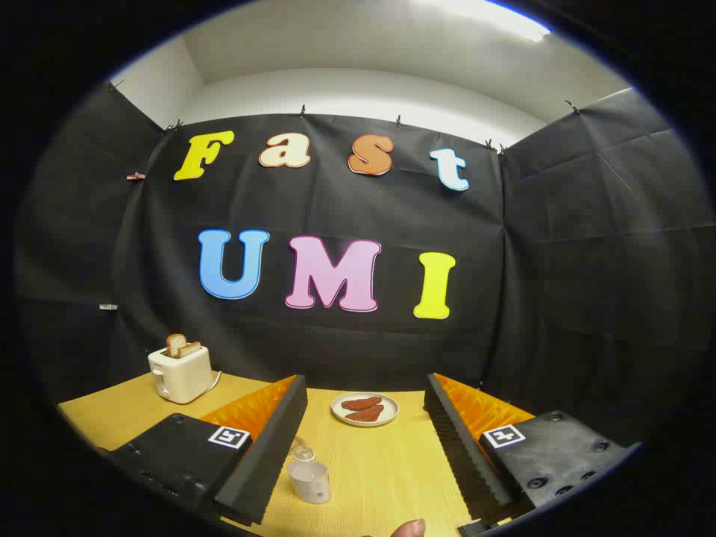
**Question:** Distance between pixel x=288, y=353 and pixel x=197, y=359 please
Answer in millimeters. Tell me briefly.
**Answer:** The direct distance between pixel x=288, y=353 and pixel x=197, y=359 works out to 367 millimeters.

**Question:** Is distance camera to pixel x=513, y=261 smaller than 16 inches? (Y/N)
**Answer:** N

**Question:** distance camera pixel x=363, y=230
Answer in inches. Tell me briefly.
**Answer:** From the viewpoint of this photo, pixel x=363, y=230 is 37.5 inches away.

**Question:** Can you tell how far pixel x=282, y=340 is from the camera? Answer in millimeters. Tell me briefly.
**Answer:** Measured from the camera, pixel x=282, y=340 is 871 millimeters away.

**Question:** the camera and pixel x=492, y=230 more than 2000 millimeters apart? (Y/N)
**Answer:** N

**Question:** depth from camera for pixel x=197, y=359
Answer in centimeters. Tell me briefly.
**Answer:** The estimated depth of pixel x=197, y=359 from the camera is 58.3 centimeters.

